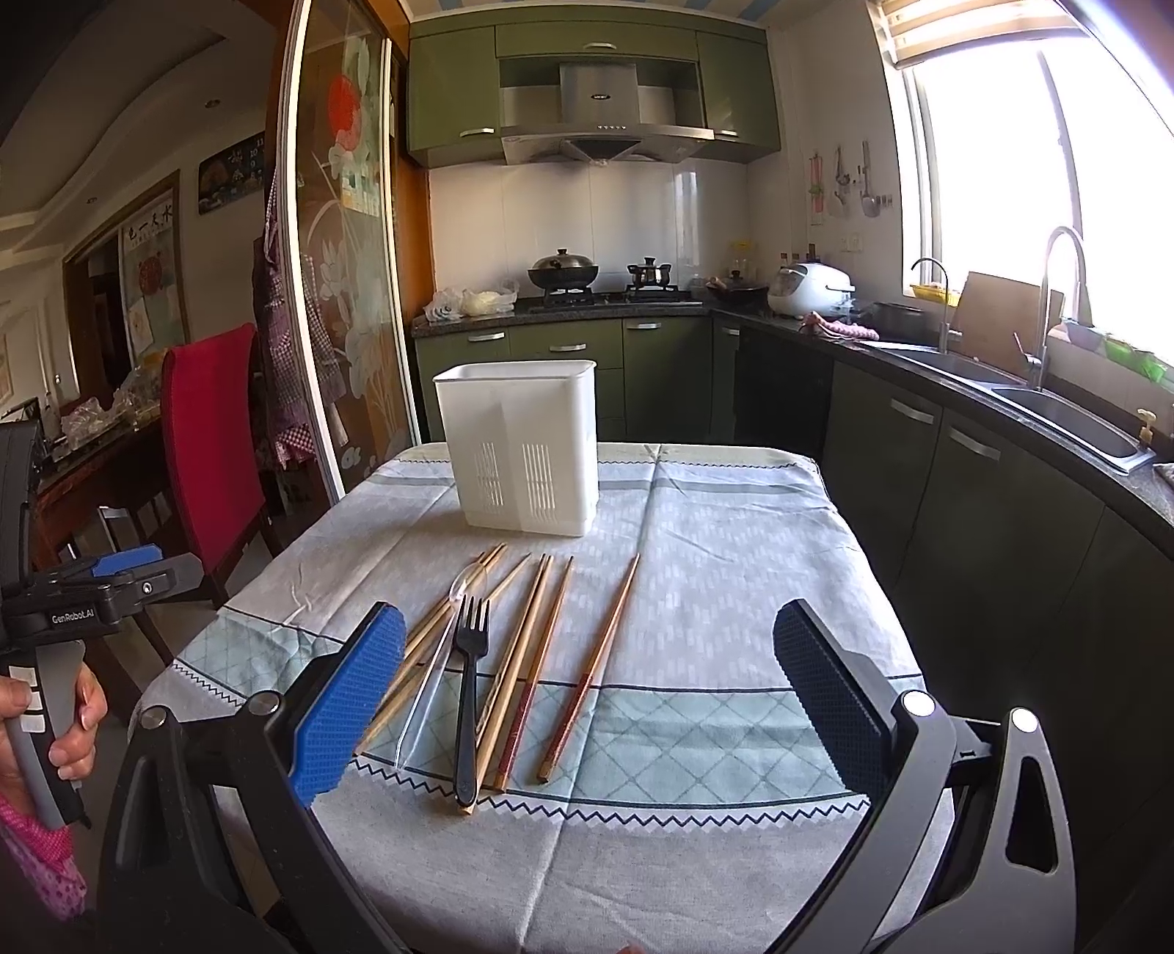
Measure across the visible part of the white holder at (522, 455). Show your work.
Actual size: about 16.7 cm
Opposite edges: (514, 362), (519, 531)
Size in pixels = sqrt((519 - 514)^2 + (531 - 362)^2) = 169 px
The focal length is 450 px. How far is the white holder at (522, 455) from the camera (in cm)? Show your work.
Distance from the camera = focal length * actual size / size in pixels = 450 * 16.7 / 169 = 44.5 cm
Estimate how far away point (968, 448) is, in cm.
59.5
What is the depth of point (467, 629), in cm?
31.8
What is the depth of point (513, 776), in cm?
21.6
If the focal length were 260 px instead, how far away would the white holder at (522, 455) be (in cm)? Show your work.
Distance from the camera = focal length * actual size / size in pixels = 260 * 16.7 / 169 = 25.7 cm
